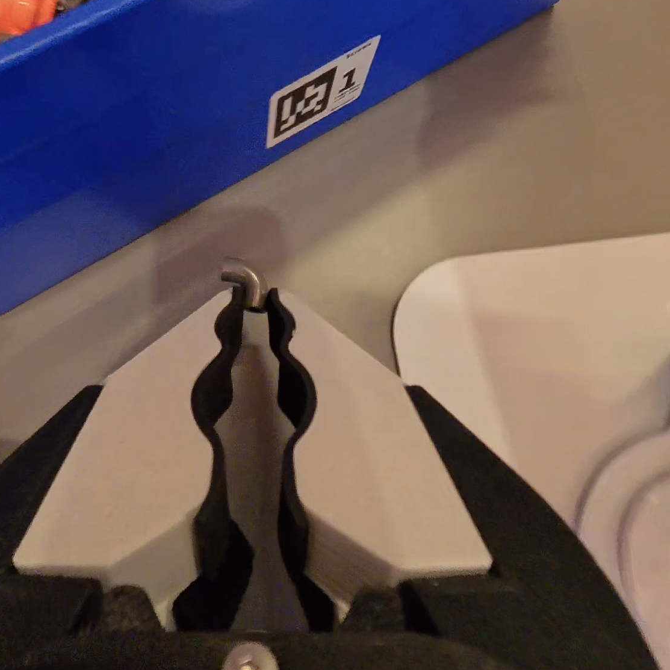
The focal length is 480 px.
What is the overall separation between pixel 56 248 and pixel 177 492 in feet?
0.35

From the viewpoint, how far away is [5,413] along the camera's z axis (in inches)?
5.92

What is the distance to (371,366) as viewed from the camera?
0.10 metres

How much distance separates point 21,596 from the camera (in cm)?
5.4

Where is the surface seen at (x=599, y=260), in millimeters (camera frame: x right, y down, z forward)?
(94, -27, 197)

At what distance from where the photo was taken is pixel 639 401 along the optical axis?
0.613 ft

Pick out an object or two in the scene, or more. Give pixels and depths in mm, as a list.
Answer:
- blue bin (116, 111): 101 mm
- white tray (616, 418): 184 mm

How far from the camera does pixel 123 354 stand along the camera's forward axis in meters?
0.16

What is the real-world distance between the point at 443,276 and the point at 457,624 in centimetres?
13.9

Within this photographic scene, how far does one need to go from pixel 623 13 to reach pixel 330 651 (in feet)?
0.91

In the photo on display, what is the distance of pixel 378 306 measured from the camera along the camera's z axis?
0.18m

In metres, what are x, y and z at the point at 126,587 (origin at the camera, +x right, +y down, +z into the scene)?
(-0.026, 0.031, 0.057)

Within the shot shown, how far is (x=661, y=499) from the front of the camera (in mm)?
171

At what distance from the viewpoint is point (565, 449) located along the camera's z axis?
0.18 metres

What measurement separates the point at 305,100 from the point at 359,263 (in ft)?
0.20
